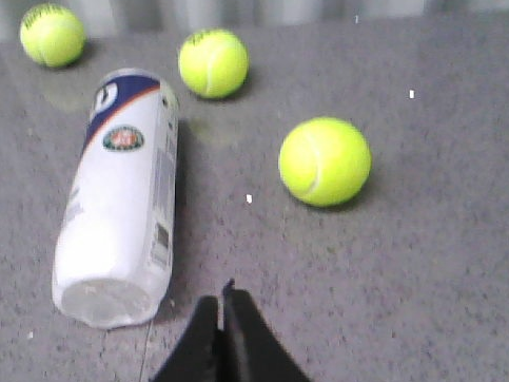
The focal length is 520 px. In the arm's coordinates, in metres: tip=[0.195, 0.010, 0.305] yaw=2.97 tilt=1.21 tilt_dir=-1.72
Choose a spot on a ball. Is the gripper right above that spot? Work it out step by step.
Ball: pixel (325, 155)
Where the gripper would land: below the picture
Error right in the picture ~ 0.062 m
Error up in the picture ~ 0.222 m
Picture right, in the arm's axes = (cos(yaw), sin(yaw)) = (cos(2.97), sin(2.97)) = (-0.985, 0.171)
Picture up, in the arm's axes = (-sin(yaw), cos(yaw)) = (-0.171, -0.985)
Move = error right * picture right + error up * picture up = 0.062 * (-0.985, 0.171) + 0.222 * (-0.171, -0.985) = (-0.099, -0.208) m
Goal = tip + move = (0.195, 0.010) + (-0.099, -0.208) = (0.096, -0.198) m
Length of the move = sqrt((-0.099)**2 + (-0.208)**2) = 0.230 m
Lined up (within 0.02 m)? 0.230 >= 0.02, so no
